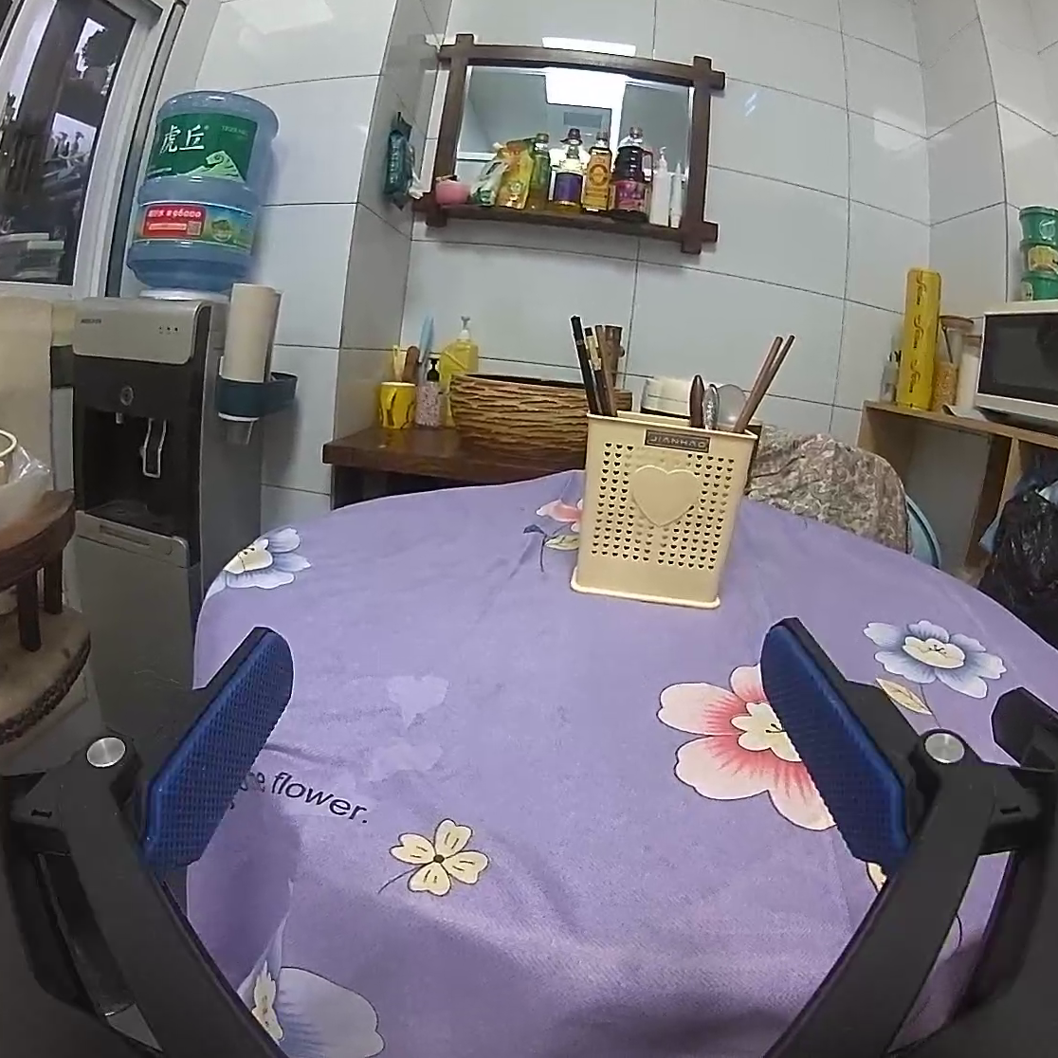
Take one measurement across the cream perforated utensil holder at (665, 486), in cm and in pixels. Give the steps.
True size ≈ 12.9 cm
Opposite edges: (584, 499), (734, 518)
Size in pixels = √((734 − 584)² + (518 − 499)²) = 151 px
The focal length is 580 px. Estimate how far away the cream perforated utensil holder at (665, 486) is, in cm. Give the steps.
Distance from the camera = focal length × true size / size in pixels = 580 × 12.9 / 151 = 49.5 cm
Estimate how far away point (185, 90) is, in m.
0.99
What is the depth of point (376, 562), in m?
0.51
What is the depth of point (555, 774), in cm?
26.0
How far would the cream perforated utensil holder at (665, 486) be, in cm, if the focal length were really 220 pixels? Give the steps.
Distance from the camera = focal length × true size / size in pixels = 220 × 12.9 / 151 = 18.8 cm
